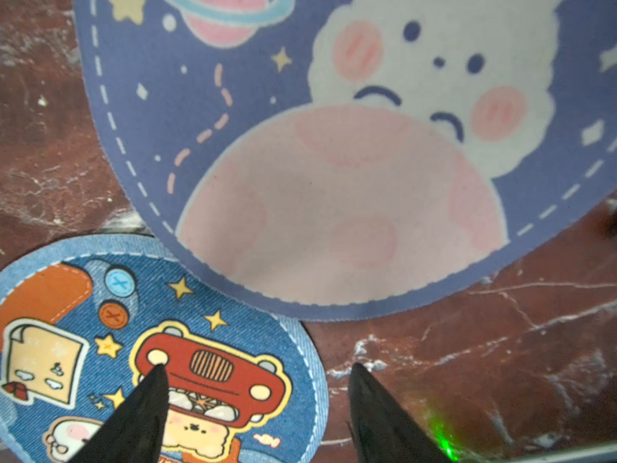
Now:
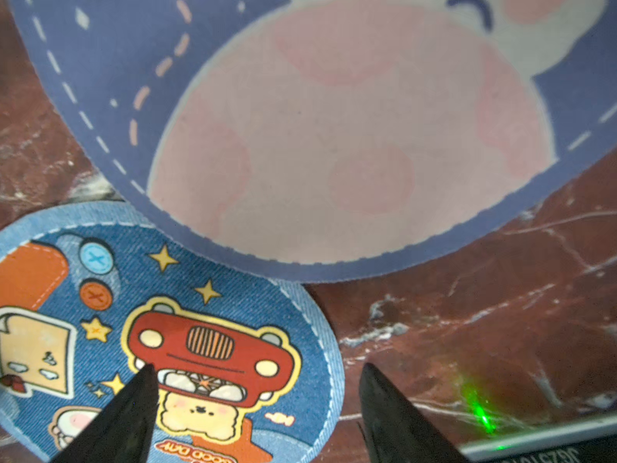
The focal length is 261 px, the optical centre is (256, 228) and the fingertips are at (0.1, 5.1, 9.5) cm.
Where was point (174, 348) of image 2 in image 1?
[178, 368]
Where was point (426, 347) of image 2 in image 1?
[400, 383]
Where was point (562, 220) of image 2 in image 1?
[514, 286]
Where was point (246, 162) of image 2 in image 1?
[263, 216]
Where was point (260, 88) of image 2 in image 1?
[281, 161]
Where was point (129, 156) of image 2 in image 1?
[164, 202]
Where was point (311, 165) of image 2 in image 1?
[316, 224]
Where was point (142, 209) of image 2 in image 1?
[168, 245]
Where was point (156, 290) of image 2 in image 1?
[169, 315]
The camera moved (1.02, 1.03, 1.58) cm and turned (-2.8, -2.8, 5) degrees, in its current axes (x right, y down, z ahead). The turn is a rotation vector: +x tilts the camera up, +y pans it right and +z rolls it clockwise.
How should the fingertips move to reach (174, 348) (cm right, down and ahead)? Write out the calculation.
Match in image 1: (178, 368)
Lens distortion: small
With the camera's turn undone = (178, 368) rotated by (2.8, 2.8, -5) degrees = (205, 356)
Disparity in x = 205 - 174 = 31 px
Pixels from centre = 205 - 256 = -51 px
Depth = (focal length * move right - pixels from centre * move ahead) / disparity = (261 * 1.02 - (-51) * 1.58) / 31 = (266.22 - (-80.58)) / 31 = 346.8 / 31 = 11.2 cm
Right of the camera: about -3.5 cm
Down from the camera: about 4.8 cm
From the fingertips = (right, down, depth) - fingertips = (-3.5, 4.8, 11.2) - (0.1, 5.1, 9.5) = (-3.6, -0.3, 1.7) cm
If I closed now, would that point be between the fingertips? no
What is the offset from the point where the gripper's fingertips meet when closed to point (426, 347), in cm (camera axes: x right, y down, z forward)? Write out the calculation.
Match in image 1: (400, 383)
Lens distortion: small, but non-square pixels can throw off triangulation
Depth: about 11.2 cm
Right of the camera: about 7.3 cm
Down from the camera: about 4.8 cm
From the fingertips = (right, down, depth) - fingertips = (7.3, 4.8, 11.2) - (0.1, 5.1, 9.5) = (7.2, -0.3, 1.7) cm
If I closed now, would that point be between the fingertips? no
